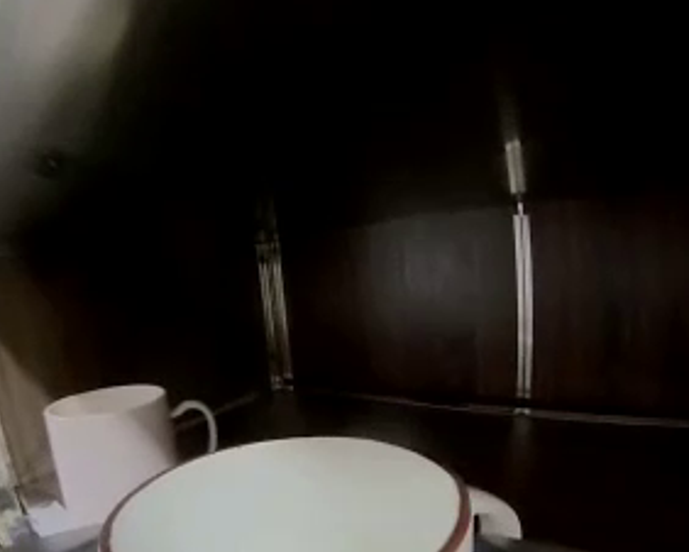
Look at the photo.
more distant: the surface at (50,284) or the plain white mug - The surface at (50,284).
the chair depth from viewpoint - No chair in this image.
